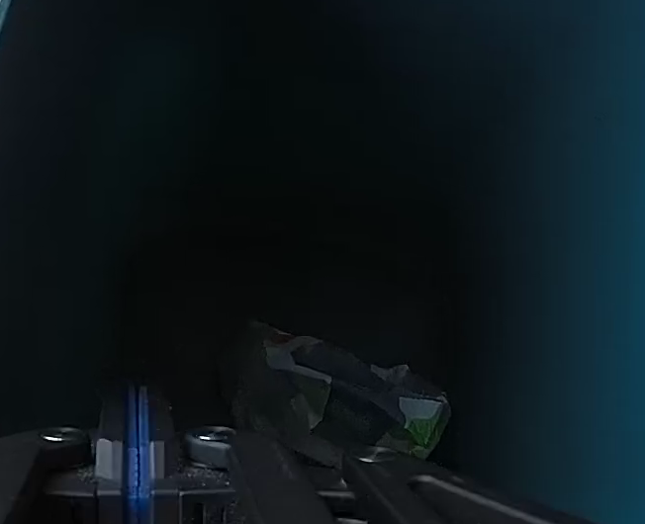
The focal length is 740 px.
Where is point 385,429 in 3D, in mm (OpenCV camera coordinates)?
(34, 85, 371)

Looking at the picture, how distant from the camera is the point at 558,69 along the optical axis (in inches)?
9.82

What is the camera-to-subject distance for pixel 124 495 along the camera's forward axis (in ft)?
0.317

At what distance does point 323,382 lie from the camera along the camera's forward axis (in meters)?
0.368

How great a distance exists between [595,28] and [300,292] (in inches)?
8.54

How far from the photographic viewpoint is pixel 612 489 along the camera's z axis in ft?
0.843

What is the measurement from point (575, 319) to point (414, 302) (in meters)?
0.132

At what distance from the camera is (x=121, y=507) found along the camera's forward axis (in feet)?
0.315

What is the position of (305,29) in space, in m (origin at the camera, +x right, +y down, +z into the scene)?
(-0.004, -0.080, 0.248)

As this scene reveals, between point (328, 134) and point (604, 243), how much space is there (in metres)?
0.124

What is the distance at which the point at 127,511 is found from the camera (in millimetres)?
96

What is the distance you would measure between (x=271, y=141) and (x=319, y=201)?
0.179 feet

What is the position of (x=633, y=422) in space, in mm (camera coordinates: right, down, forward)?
(118, 59, 253)

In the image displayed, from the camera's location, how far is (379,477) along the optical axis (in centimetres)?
9.6

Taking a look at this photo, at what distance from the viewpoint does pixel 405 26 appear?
24.5cm

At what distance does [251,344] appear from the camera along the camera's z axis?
369 mm

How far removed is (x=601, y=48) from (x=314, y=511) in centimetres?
20.4

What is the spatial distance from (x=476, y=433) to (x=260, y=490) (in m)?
0.294
